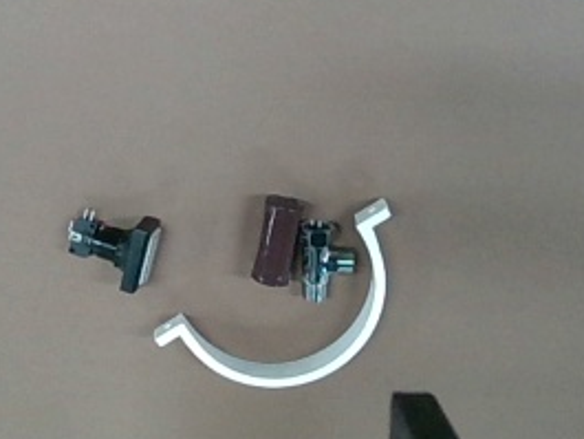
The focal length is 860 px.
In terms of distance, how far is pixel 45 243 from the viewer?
2.093 ft

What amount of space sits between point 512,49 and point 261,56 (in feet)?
0.582

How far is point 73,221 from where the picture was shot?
63.2 centimetres

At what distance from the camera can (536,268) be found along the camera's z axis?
66.8cm

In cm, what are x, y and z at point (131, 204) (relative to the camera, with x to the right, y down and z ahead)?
(-12.1, -1.2, 63.2)

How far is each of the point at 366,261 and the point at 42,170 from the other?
25.1 cm

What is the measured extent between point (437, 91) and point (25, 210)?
316 mm

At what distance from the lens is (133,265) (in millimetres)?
617

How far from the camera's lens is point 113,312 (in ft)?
2.160

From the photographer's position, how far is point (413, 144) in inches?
24.89

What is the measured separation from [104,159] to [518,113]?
11.89 inches

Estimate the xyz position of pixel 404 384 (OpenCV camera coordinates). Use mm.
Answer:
(84, 125, 692)

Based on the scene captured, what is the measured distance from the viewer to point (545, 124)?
634 mm

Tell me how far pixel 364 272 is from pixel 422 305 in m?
0.051

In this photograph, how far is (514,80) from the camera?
24.51 inches

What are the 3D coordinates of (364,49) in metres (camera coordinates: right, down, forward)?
(0.051, -0.121, 0.608)

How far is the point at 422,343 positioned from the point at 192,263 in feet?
0.608

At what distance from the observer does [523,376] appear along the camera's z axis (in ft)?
2.282
